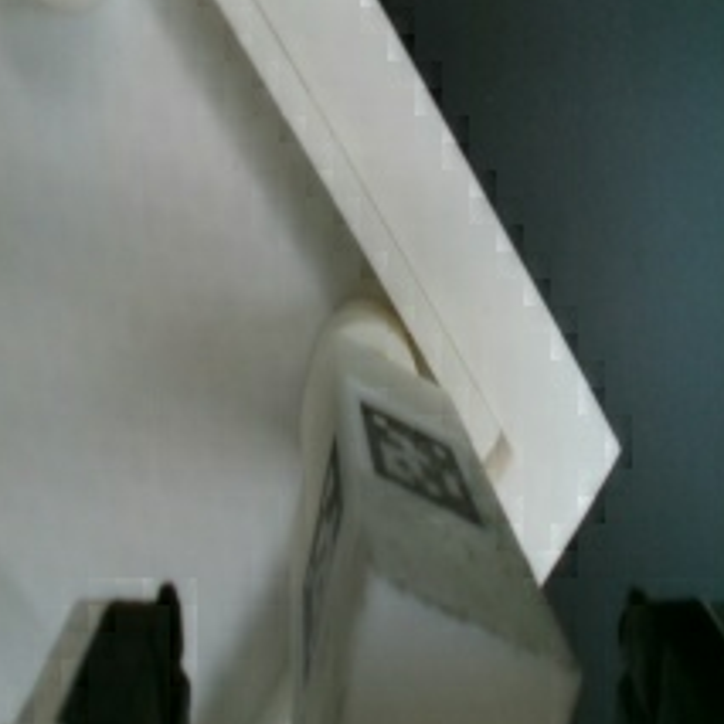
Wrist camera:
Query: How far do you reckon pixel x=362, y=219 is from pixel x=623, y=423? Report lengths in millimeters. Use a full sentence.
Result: The segment joining pixel x=362, y=219 and pixel x=623, y=423 has a length of 94 millimeters.
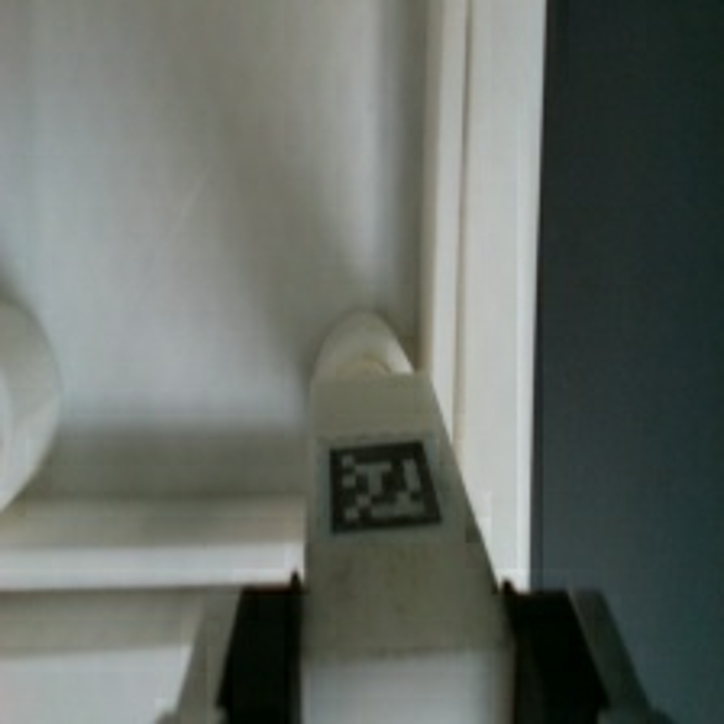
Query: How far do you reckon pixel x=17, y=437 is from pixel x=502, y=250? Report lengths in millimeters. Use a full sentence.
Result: The segment joining pixel x=17, y=437 and pixel x=502, y=250 has a length of 139 millimeters.
